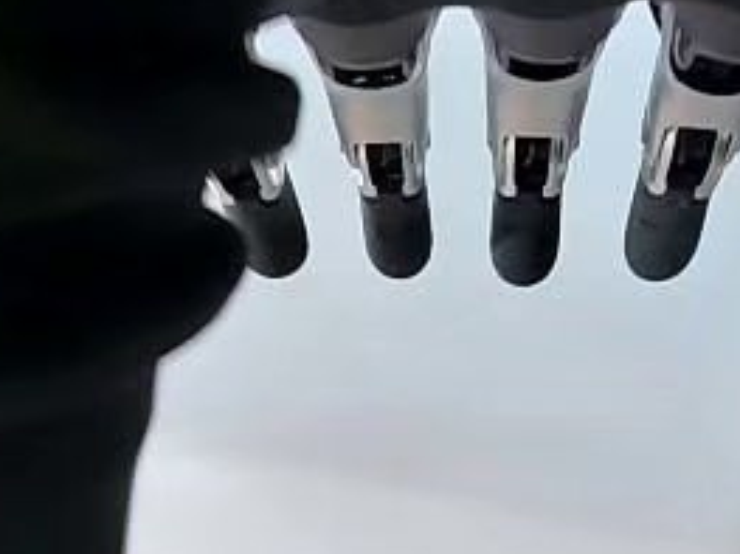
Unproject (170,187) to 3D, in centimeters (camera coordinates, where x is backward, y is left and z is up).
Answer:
(-6.1, 1.3, 0.5)

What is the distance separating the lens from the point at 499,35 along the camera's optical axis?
5.61 inches

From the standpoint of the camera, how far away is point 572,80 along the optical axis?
0.517 feet

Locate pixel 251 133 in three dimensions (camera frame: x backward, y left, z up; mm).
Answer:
(-64, 8, 9)

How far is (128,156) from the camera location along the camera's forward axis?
5.7 cm

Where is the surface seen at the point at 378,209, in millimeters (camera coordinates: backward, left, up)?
(-162, -1, 11)

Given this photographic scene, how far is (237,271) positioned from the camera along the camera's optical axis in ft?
0.228

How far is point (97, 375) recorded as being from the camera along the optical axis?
6.8 centimetres

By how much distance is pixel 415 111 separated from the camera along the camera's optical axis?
0.144 metres

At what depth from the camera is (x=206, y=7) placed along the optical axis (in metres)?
0.057

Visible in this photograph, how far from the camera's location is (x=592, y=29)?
0.417 ft

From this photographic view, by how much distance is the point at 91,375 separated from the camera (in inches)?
2.66
